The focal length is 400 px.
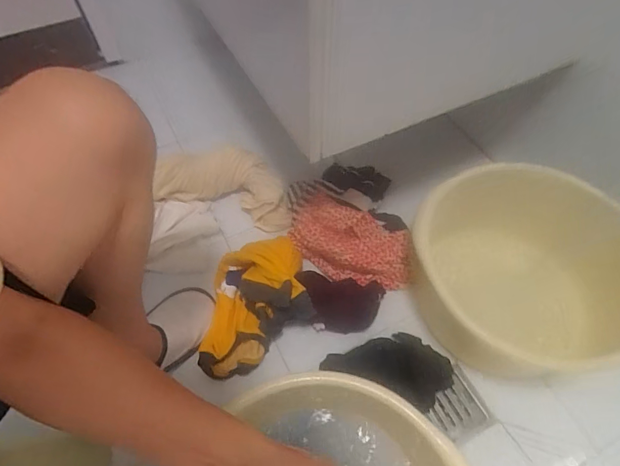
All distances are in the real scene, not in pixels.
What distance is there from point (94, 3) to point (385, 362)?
1.083 metres

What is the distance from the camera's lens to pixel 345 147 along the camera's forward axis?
1093 millimetres

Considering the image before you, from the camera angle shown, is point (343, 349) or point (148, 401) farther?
point (343, 349)

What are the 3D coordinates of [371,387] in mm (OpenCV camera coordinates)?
(74, 184, 476)

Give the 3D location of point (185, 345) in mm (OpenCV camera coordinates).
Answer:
(-198, 178, 635)

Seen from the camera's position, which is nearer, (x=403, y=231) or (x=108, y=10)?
(x=403, y=231)

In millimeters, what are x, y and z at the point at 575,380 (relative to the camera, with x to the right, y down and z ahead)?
(421, 233, 633)

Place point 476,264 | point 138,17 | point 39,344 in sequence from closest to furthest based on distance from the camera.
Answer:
point 39,344 < point 476,264 < point 138,17

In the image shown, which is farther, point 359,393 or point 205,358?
point 205,358

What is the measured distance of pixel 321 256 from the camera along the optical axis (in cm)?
73.7

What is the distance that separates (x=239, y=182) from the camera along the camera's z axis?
86.0 centimetres

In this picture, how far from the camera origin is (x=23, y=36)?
1.117 m

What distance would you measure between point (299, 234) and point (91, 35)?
0.844m

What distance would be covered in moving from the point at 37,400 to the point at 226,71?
0.985 m

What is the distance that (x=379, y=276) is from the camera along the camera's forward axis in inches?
28.73

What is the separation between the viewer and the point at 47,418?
30.0cm

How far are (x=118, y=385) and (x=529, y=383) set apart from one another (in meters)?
0.614

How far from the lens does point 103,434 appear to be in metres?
0.308

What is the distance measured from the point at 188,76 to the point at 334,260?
79.5 cm

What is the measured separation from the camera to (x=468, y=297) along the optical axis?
0.738 m

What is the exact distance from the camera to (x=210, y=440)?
316mm

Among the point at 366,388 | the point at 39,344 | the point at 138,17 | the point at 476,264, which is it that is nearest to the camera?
the point at 39,344

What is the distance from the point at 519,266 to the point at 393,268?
0.708 feet
